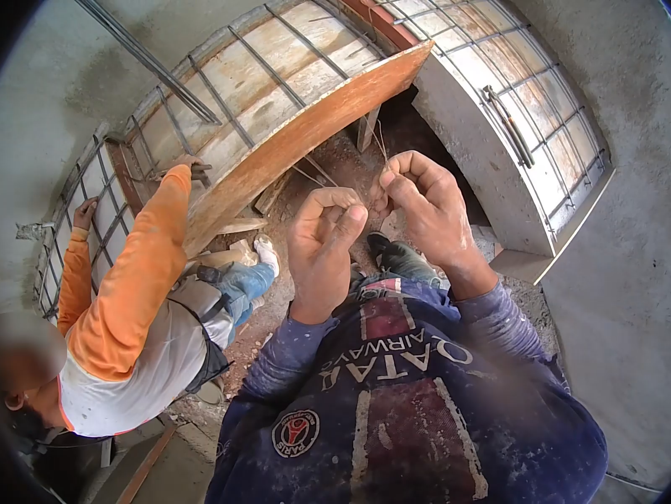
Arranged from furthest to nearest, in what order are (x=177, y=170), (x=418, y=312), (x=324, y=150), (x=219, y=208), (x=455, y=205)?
(x=324, y=150) → (x=219, y=208) → (x=177, y=170) → (x=418, y=312) → (x=455, y=205)

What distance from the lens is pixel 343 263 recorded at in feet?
0.829

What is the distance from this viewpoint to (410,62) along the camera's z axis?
1.428 feet

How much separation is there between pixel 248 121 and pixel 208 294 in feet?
1.567

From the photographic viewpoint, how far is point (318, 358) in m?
0.341

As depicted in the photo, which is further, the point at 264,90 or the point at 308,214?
the point at 264,90

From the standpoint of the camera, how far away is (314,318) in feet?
0.931

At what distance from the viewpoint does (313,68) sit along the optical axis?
55.4cm

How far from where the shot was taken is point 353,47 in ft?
1.777

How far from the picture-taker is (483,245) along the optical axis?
4.417 feet

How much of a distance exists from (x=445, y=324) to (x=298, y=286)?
0.790 feet

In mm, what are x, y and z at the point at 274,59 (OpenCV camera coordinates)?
(-178, -527, 550)

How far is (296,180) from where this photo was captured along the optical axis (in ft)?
4.554

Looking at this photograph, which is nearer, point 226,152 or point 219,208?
point 219,208

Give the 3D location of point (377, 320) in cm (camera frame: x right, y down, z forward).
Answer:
(6.3, 10.6, 38.6)

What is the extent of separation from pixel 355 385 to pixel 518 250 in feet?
2.226

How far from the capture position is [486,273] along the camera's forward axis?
0.245 m

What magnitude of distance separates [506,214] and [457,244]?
52.4cm

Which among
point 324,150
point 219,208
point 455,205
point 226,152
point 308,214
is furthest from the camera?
point 324,150

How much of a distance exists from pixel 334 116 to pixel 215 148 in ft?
1.074

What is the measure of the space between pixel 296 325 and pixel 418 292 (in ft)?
1.012

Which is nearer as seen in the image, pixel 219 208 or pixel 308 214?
pixel 308 214

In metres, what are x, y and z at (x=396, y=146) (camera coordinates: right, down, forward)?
(0.330, -0.576, 1.294)
